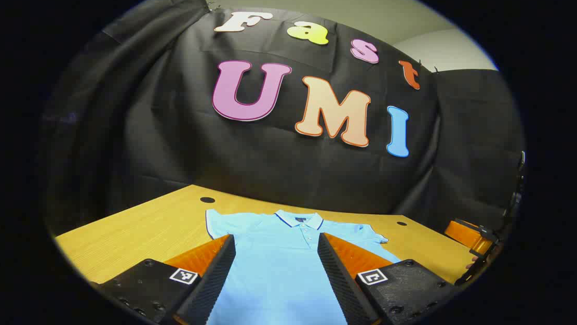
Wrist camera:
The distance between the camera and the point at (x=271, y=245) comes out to 33.2 cm.
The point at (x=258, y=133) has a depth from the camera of 63.3 cm.
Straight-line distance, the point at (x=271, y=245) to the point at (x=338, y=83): 73.4 cm.
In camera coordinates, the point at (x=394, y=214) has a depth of 71.6 cm.
